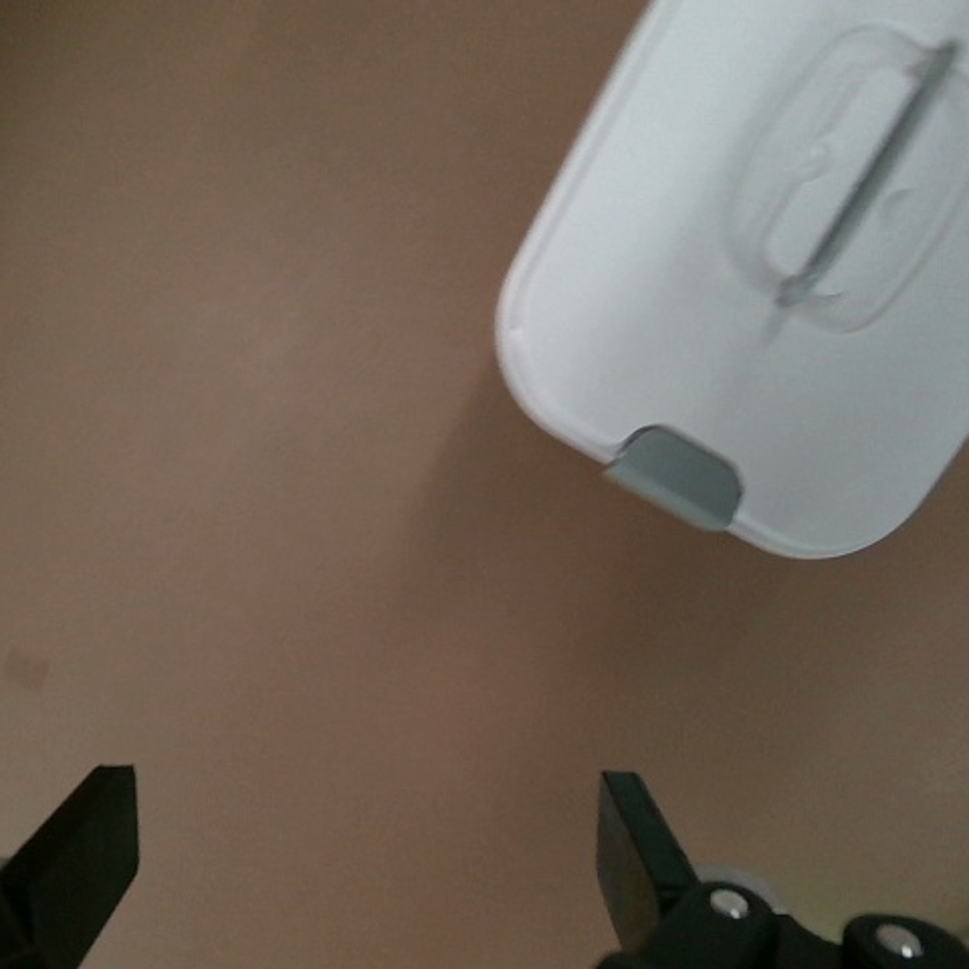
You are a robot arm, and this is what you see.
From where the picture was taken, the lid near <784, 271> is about 0.361m away.
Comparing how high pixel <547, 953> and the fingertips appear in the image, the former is lower.
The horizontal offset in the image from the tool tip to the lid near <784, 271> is 0.179m to the right.
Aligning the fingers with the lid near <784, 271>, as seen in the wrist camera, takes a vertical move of 0.147m up.
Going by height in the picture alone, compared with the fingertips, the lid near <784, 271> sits higher.
